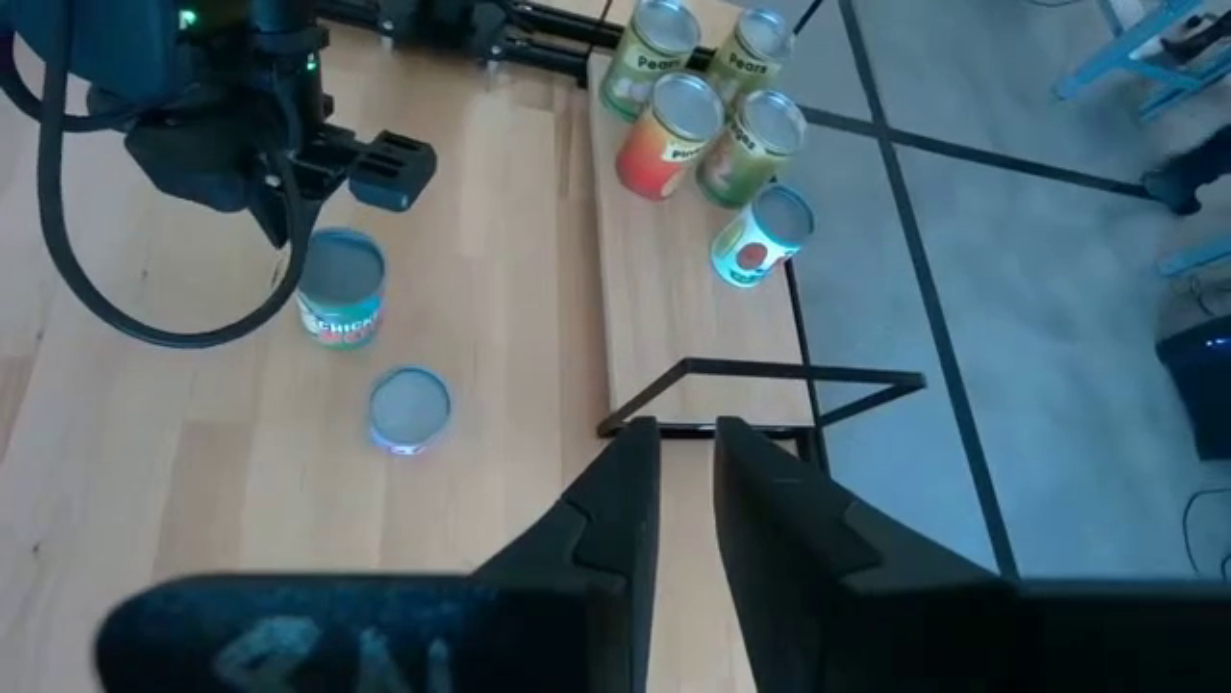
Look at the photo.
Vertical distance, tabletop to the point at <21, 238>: 0.0 cm
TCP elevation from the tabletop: 41.6 cm
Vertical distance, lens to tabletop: 51.3 cm
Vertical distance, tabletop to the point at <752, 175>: 10.0 cm
